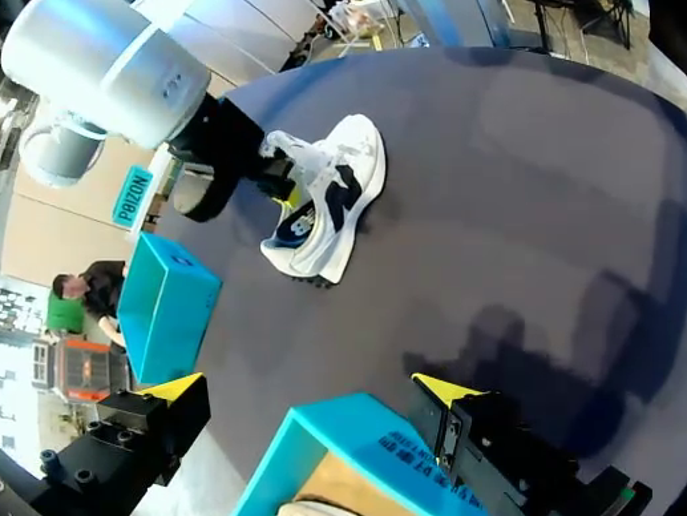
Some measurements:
Operator: which is deeper point <367, 443> or point <150, 160>
Reply in plain English.
Robot: Point <150, 160> is the farther one.
Operator: please estimate depth for point <424, 192>
No need to be exact. Reply in plain English.
Robot: 388 mm, roughly.
Operator: Which has more distance from the camera: point <125, 221> or point <498, 275>? Reply in plain English.
Robot: I'd go with point <125, 221>.
Operator: Quick one: depth of point <429, 177>? No need to be exact. Reply in plain English.
Robot: Its depth is about 389 mm.
